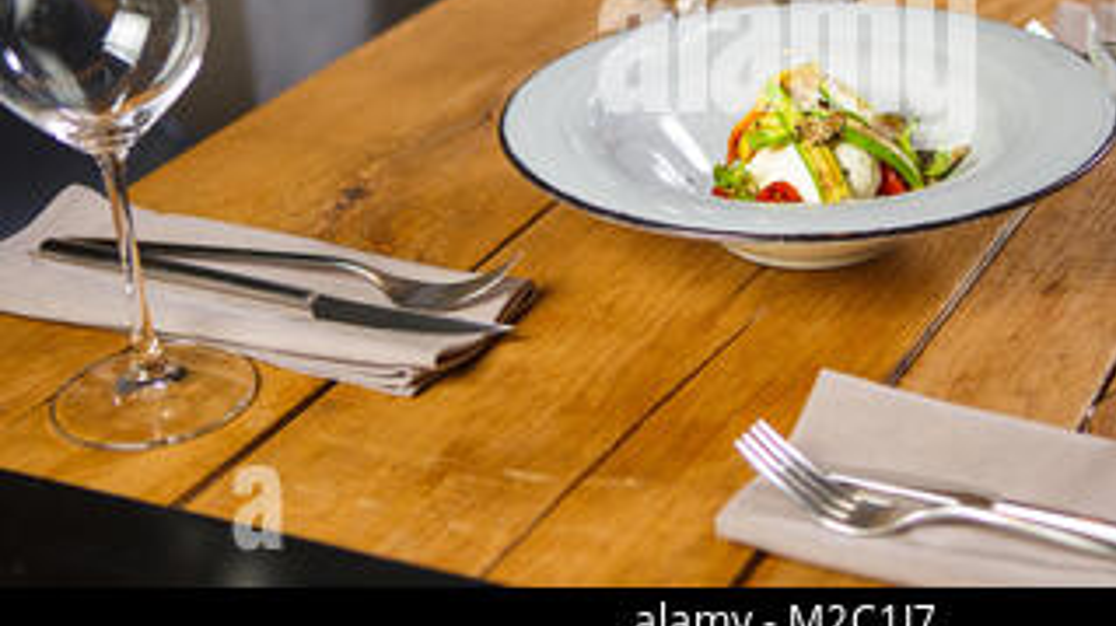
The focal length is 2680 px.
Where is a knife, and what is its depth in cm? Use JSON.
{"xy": [1114, 536], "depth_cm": 87.3}
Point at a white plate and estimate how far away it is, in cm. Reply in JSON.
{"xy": [711, 82], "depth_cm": 119.6}
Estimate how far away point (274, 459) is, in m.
0.94
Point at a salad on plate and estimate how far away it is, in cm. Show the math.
Location: (823, 148)
Endpoints: (729, 141), (967, 155)
Size in the image = √((967 − 729)² + (155 − 141)²) = 238 px
True size ≈ 9.7 cm
Distance = focal length × true size ÷ size in the image = 2680 × 9.7 ÷ 238 = 109.2 cm
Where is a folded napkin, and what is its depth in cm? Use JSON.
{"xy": [1082, 491], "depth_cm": 90.3}
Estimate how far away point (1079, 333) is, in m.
1.03
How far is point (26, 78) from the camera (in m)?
0.93
